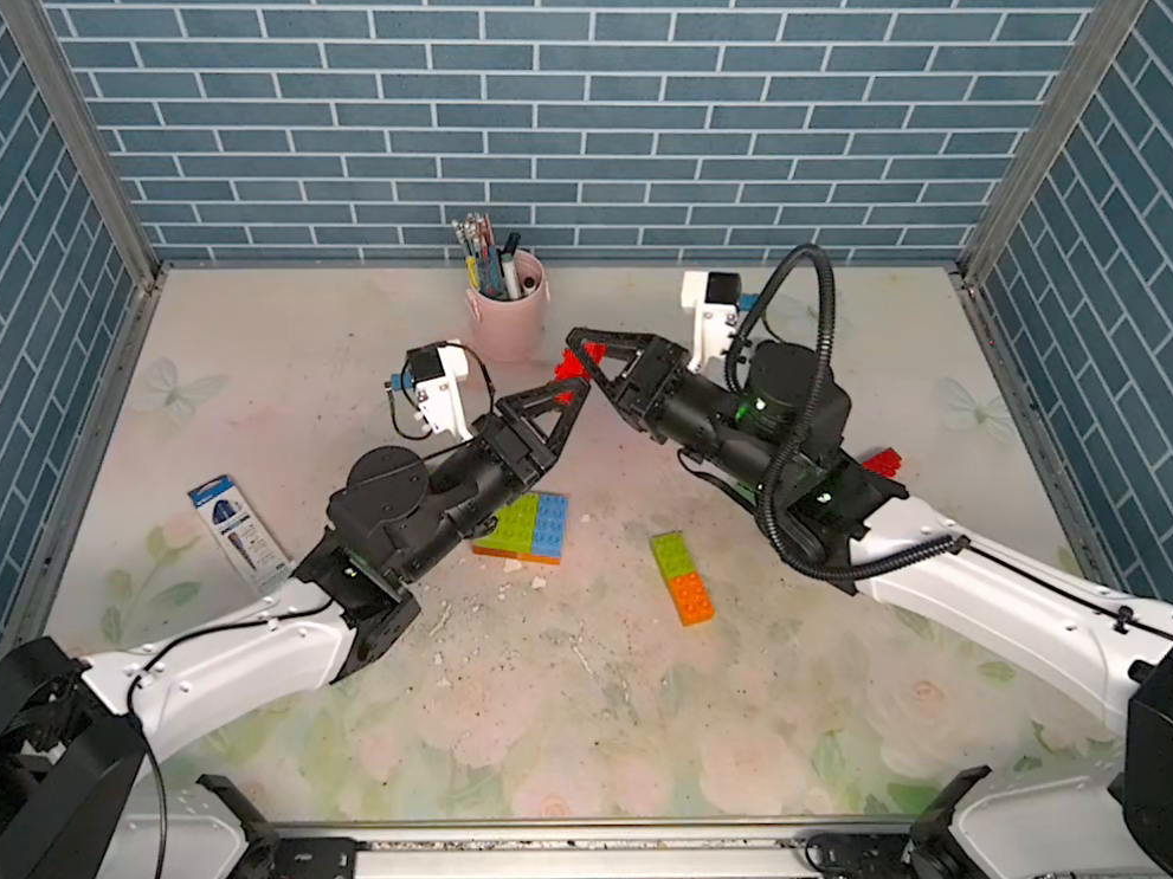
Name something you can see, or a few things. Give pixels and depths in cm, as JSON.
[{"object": "pens in cup", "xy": [489, 267], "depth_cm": 103.6}]
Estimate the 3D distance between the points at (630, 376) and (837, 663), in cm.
43.0
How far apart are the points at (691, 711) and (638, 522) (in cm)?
20.8
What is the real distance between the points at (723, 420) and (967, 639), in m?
0.21
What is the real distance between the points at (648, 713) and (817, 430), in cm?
41.8
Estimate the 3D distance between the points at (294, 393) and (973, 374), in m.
0.87
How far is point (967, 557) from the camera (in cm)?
53.9
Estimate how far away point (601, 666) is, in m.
0.88
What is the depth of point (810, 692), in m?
0.87
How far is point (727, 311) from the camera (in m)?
0.71
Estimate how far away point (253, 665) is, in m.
0.53
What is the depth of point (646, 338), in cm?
69.6
